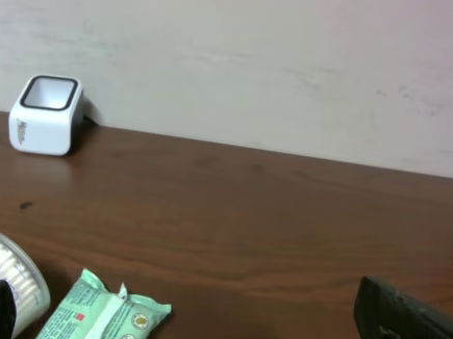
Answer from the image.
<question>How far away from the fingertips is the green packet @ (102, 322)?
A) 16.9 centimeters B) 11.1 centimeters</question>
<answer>A)</answer>
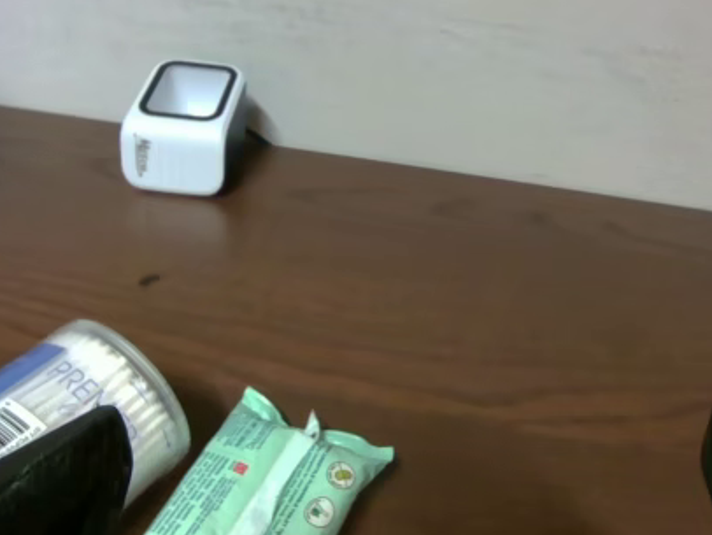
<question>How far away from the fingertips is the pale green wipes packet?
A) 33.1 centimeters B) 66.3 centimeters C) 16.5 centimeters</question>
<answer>C)</answer>
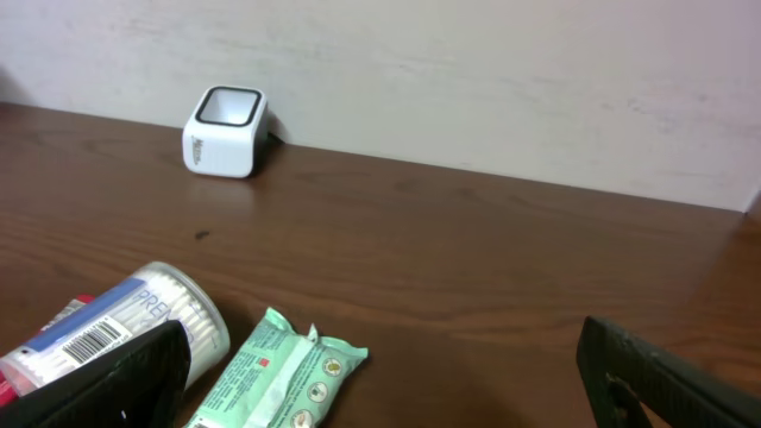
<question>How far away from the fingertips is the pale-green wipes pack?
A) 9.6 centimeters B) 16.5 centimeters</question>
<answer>B)</answer>
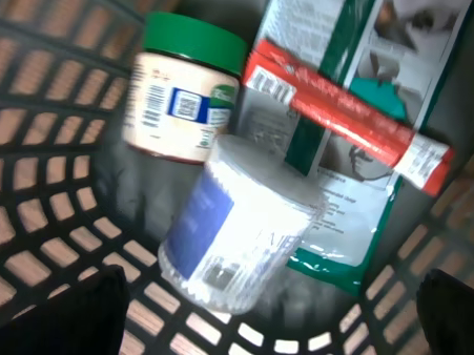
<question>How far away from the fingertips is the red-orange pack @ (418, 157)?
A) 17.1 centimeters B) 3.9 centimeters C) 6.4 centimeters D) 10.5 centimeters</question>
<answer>A)</answer>
